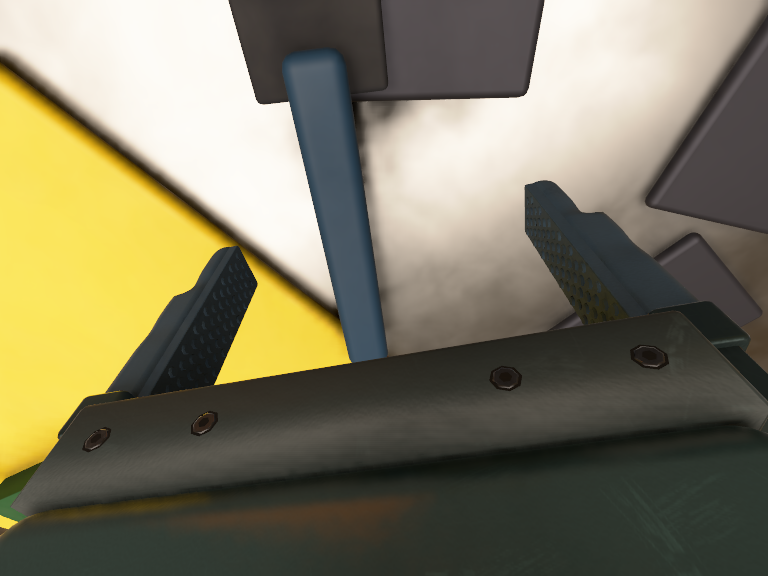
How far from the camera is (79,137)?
0.188 m

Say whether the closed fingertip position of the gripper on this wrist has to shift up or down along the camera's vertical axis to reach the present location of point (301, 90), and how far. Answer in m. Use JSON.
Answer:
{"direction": "up", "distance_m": 0.064}

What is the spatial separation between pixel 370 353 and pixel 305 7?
0.623 feet

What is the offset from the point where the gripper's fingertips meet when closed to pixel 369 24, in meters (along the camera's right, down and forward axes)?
(-0.005, -0.090, 0.008)

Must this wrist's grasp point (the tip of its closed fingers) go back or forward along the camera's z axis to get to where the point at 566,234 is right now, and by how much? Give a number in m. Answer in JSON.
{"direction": "back", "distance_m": 0.043}

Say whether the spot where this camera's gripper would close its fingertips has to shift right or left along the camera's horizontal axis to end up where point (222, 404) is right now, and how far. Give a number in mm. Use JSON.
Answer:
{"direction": "left", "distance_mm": 27}

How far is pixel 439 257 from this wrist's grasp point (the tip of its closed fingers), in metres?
0.100

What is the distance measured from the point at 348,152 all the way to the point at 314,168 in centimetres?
1.8

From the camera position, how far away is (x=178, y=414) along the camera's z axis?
2.68 inches

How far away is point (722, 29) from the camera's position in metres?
0.173

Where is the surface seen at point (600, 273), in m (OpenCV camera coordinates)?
(0.052, -0.003, 0.092)

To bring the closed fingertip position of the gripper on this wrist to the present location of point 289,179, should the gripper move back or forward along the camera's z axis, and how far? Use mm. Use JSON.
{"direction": "forward", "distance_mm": 62}

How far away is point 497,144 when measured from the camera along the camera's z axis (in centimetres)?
20.3

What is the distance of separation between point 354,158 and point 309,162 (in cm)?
2.1

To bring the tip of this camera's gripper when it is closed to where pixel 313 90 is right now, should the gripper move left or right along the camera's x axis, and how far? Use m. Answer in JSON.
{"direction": "left", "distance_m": 0.029}

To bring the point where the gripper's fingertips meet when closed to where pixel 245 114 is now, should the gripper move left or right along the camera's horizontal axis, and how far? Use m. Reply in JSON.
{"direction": "left", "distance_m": 0.068}

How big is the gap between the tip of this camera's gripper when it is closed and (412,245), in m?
0.090

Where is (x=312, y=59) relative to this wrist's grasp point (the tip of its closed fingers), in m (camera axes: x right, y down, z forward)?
(-0.028, -0.074, 0.006)

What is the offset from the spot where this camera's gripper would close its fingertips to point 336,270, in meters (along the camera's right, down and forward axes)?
(-0.026, 0.010, 0.067)

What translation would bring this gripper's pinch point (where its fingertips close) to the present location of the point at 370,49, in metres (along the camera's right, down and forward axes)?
(-0.004, -0.083, 0.013)
